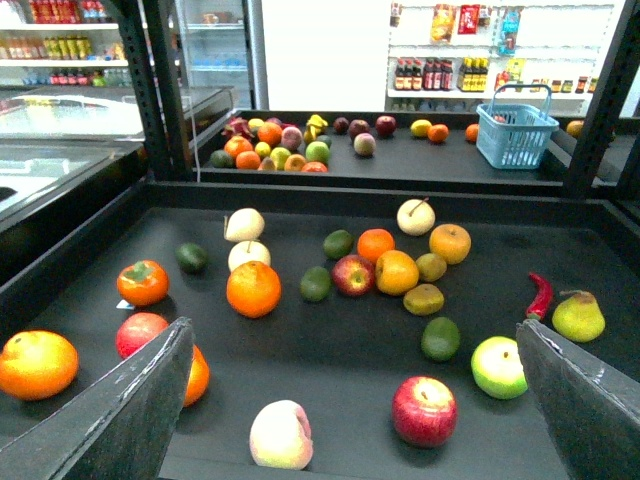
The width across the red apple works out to 8.1 cm.
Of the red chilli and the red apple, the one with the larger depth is the red chilli.
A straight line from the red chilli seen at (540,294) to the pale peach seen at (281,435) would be 58.5 cm long.
